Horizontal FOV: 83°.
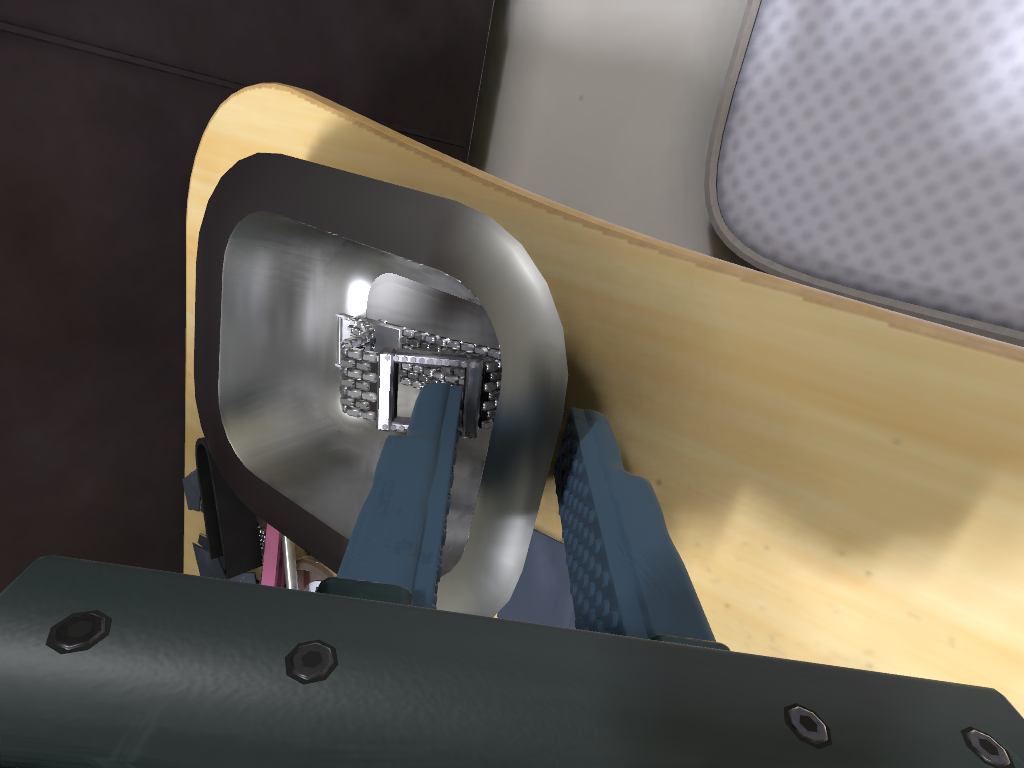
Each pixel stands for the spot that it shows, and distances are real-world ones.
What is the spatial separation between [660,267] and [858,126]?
23.2 cm

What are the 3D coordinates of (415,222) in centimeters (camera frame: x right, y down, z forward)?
(-2.1, -3.6, 12.7)

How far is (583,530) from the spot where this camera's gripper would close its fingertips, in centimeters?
4.5

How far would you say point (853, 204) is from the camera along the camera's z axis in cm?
30.6

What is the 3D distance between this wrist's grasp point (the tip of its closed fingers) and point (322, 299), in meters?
0.088

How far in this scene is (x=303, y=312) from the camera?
19.4cm

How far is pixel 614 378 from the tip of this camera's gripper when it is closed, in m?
0.032

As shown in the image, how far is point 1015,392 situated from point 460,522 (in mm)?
133

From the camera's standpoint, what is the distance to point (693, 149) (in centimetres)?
39.3

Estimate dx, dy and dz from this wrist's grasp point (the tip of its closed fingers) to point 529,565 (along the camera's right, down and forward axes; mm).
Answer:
(6, 46, 31)

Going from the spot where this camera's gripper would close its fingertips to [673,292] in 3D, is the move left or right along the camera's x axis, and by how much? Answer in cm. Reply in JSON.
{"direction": "right", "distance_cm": 4.1}

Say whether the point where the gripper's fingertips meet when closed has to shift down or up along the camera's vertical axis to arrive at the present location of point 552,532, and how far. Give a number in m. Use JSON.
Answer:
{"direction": "down", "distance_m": 0.034}

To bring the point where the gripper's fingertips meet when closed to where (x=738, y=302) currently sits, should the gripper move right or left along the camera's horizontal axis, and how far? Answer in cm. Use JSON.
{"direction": "right", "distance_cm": 5.4}

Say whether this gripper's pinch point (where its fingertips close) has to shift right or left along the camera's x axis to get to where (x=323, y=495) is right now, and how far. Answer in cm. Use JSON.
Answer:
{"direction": "left", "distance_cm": 5.6}

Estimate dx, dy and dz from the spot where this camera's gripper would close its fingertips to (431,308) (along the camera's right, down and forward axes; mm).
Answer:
(-25, -36, 32)

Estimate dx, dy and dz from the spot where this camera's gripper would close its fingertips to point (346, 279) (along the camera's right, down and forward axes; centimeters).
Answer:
(-5.6, -4.8, 4.5)

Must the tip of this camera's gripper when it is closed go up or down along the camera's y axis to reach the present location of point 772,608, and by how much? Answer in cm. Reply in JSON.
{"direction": "down", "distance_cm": 4.5}

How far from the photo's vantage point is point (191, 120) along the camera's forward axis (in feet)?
0.912

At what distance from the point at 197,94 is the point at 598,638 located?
1.029 feet

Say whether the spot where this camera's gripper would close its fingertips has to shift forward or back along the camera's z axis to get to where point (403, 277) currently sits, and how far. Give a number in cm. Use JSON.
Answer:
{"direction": "forward", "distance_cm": 3.6}
